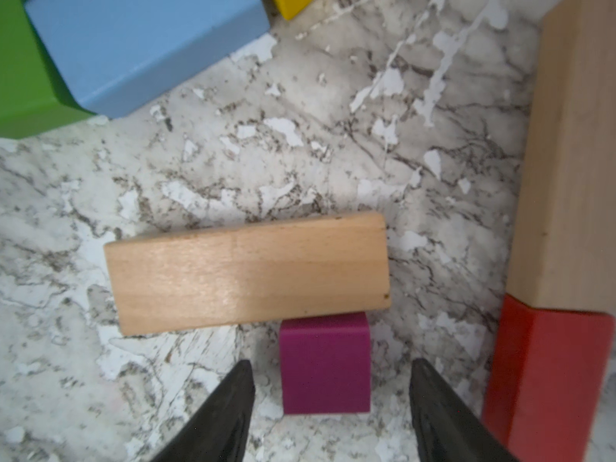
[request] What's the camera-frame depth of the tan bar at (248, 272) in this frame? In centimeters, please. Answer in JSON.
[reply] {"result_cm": 8.4}
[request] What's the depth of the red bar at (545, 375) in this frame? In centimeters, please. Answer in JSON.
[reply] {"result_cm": 8.2}
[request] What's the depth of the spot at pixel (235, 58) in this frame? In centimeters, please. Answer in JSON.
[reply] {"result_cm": 8.9}
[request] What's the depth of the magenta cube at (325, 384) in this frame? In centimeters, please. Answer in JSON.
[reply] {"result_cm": 8.8}
